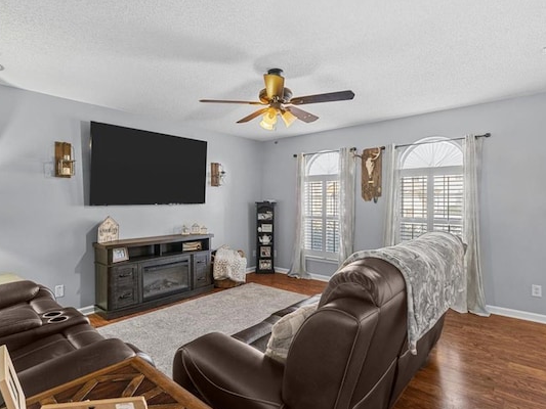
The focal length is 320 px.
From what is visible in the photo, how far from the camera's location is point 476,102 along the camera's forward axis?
4062mm

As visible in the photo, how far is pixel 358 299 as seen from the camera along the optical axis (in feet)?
4.26

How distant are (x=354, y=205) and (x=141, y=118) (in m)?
3.42

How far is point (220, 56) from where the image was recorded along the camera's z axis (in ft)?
8.87

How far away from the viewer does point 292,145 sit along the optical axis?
19.5ft

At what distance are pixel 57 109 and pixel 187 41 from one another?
2139mm

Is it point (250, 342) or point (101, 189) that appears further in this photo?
point (101, 189)

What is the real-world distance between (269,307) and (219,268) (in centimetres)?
115

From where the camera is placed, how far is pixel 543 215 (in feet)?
12.4

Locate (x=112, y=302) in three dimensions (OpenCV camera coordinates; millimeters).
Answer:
(-1865, 1134, 3624)

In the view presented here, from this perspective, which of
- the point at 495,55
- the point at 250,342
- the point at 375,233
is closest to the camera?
the point at 250,342

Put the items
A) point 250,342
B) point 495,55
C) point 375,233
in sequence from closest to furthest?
point 250,342
point 495,55
point 375,233

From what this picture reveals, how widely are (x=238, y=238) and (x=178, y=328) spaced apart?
269 centimetres

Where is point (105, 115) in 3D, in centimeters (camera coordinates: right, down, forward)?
(-214, -114, 400)

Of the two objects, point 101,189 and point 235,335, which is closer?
point 235,335

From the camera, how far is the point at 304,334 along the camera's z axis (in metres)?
1.26

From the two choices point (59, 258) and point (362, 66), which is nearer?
point (362, 66)

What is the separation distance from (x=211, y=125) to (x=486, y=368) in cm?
438

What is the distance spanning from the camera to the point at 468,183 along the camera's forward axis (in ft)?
13.5

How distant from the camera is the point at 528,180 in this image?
3.87 meters

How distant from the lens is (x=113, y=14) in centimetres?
209

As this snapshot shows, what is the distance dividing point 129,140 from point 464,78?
3.88m

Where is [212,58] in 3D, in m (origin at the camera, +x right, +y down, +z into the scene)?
(-0.52, -1.24, 2.74)
